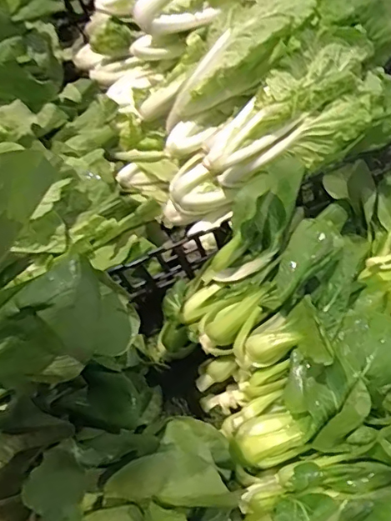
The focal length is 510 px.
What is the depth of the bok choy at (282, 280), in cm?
51.5
